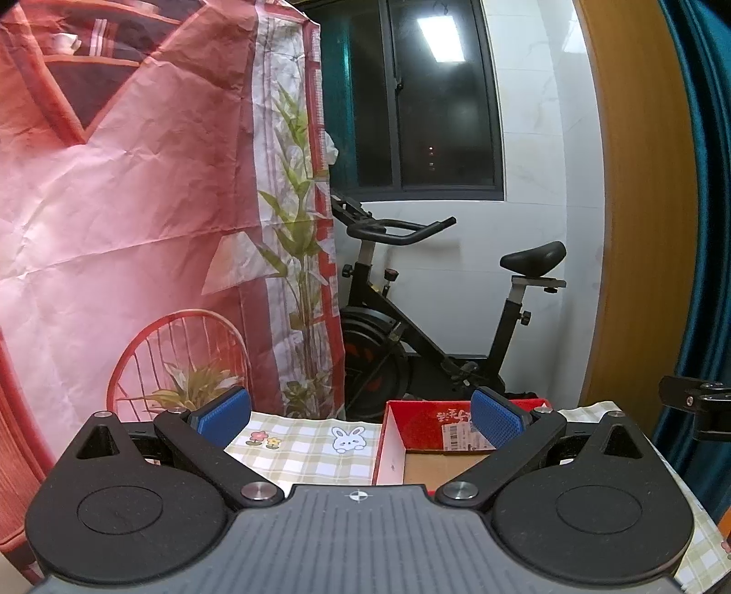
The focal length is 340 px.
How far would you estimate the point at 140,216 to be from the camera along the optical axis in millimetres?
499

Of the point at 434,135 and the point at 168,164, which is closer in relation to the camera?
the point at 168,164

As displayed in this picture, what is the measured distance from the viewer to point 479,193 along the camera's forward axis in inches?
54.82

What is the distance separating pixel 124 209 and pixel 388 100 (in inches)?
56.68

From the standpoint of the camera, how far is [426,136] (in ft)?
4.803

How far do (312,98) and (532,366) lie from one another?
1.452 m

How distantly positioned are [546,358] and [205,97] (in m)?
1.616

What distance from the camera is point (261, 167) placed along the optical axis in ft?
2.625

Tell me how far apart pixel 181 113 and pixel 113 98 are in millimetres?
166

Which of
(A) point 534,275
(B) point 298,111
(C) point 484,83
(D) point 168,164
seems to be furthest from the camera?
(C) point 484,83

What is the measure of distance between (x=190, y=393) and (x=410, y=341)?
889 mm

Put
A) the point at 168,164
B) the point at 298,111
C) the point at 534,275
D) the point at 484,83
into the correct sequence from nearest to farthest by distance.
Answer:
the point at 168,164, the point at 298,111, the point at 534,275, the point at 484,83

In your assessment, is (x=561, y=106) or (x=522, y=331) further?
(x=522, y=331)

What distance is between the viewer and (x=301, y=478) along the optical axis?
1.921 feet

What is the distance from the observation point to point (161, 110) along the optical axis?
485mm

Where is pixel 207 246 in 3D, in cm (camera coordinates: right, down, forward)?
(-32.4, -13.4, 66.6)

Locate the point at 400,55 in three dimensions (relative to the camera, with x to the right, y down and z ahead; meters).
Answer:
(0.205, -1.298, 1.378)

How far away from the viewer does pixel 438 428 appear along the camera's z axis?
607mm

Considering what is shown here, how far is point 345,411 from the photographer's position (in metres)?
1.487

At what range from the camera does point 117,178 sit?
17.23 inches

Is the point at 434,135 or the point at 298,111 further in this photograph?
the point at 434,135

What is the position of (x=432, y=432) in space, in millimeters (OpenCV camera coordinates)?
(137, 233, 612)

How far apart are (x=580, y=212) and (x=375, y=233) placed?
77.5 centimetres
